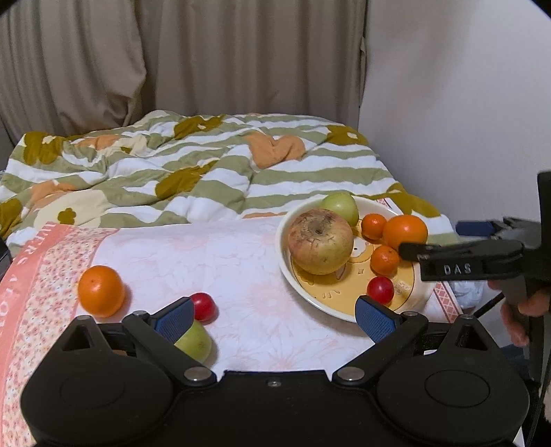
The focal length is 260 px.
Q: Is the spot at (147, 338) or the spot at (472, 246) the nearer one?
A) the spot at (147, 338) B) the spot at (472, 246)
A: A)
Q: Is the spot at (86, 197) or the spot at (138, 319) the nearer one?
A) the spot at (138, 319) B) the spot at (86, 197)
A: A)
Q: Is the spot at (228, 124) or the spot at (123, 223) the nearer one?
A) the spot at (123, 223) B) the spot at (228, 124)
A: A)
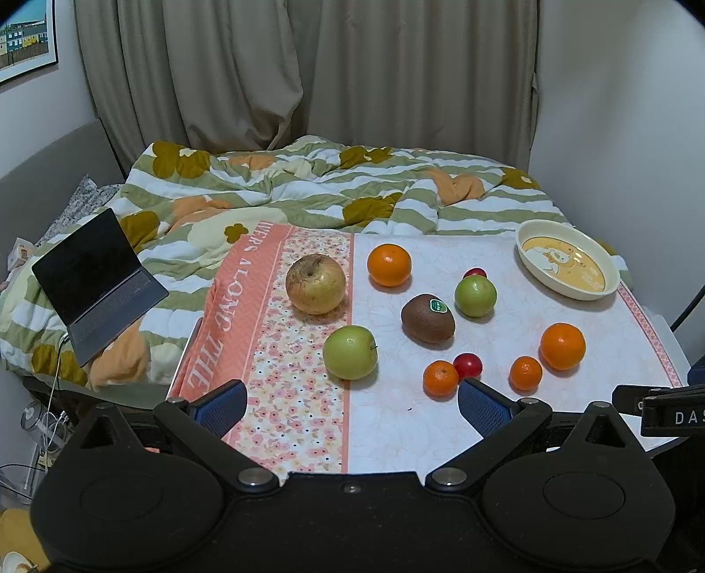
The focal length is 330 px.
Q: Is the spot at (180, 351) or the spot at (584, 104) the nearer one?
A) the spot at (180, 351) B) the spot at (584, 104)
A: A)
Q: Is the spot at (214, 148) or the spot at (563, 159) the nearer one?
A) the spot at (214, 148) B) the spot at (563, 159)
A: B)
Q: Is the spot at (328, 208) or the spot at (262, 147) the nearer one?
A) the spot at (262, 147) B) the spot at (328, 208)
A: B)
